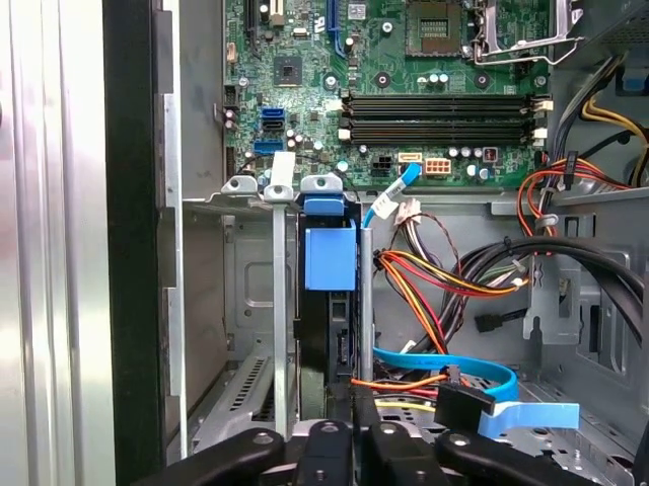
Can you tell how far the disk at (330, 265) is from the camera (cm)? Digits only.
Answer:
16.9
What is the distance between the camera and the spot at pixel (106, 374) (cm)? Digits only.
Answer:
33.5
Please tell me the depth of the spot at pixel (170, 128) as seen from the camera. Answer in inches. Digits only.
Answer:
6.2
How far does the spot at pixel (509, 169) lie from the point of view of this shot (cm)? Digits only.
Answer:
30.6
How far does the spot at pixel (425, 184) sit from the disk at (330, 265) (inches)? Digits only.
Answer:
6.7
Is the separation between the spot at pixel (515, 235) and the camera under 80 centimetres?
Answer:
Yes
